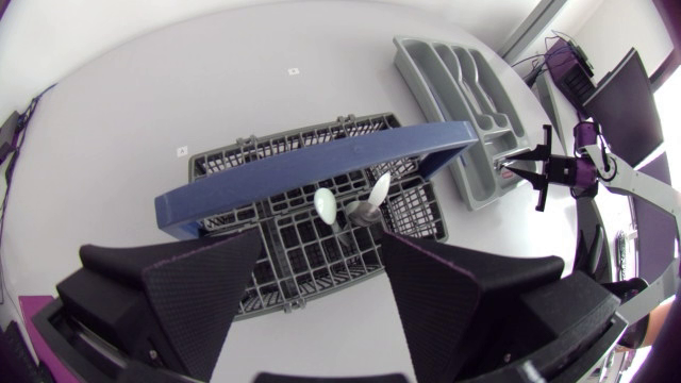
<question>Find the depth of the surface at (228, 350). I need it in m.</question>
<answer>about 0.229 m</answer>
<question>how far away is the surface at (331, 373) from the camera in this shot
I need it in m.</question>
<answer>about 0.241 m</answer>
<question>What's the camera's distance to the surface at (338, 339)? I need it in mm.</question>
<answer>about 262 mm</answer>
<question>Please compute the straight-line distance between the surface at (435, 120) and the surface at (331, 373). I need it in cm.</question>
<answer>about 42.2 cm</answer>
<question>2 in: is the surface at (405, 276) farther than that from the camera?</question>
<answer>yes</answer>
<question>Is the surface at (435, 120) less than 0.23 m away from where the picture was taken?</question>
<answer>no</answer>
